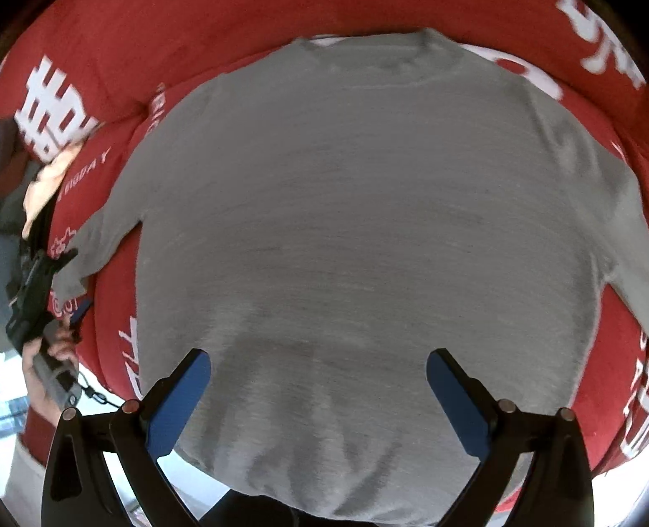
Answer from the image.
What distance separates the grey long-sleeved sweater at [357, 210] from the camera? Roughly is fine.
6 in
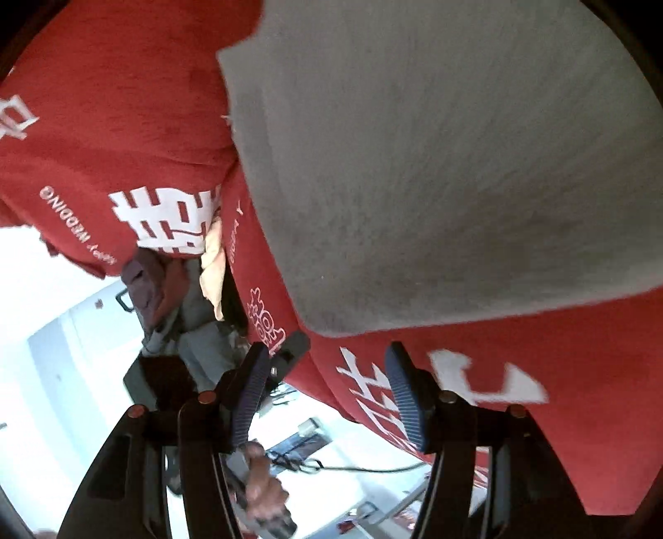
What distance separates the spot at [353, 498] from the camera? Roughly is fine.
91 in
